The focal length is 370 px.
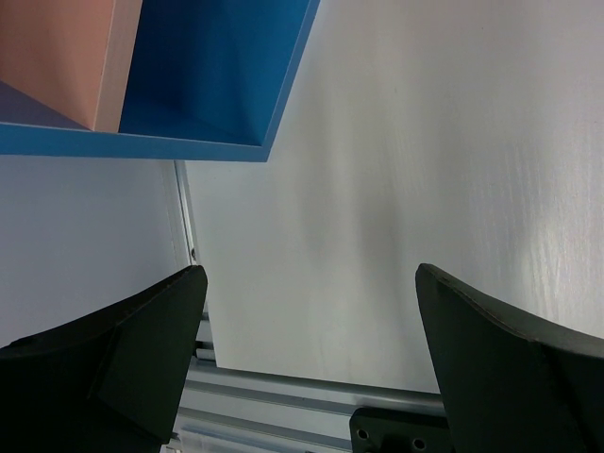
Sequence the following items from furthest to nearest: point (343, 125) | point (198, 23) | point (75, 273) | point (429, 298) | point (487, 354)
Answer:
point (75, 273) > point (198, 23) > point (343, 125) > point (429, 298) > point (487, 354)

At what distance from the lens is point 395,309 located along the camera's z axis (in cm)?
25.0

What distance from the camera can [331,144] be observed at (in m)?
0.254

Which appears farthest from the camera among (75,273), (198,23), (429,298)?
(75,273)

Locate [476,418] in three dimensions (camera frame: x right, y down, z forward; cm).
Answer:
(4.4, 5.0, 9.5)

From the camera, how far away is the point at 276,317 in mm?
295

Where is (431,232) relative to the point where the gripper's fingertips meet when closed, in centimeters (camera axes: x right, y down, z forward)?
(7.8, -1.6, 8.3)

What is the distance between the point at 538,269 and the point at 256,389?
23.5cm

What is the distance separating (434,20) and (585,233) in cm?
14.7

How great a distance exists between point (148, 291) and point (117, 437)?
0.040 m

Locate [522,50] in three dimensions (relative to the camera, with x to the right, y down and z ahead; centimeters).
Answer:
(11.7, -9.6, 19.8)

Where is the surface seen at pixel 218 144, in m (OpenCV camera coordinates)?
(-0.054, -0.050, 0.224)

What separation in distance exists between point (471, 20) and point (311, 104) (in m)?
0.107

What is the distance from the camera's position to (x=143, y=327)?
0.096 meters

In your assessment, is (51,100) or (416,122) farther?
(416,122)

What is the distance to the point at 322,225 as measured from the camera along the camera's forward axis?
0.266 metres

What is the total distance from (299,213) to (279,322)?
9.0 cm

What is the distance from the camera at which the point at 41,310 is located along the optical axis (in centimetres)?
28.0

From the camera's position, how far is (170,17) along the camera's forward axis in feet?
0.941

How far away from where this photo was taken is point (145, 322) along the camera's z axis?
97 millimetres

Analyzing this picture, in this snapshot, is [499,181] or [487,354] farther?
[499,181]

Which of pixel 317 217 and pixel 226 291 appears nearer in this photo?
pixel 317 217

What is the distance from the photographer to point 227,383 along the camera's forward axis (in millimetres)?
329

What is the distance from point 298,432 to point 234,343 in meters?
0.089

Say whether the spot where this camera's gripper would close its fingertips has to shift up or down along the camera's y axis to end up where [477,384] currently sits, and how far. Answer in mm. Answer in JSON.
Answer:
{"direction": "down", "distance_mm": 21}

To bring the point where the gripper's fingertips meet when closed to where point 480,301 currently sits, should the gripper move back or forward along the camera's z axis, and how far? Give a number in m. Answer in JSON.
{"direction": "back", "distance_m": 0.049}

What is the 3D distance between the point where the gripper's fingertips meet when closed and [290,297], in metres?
0.142
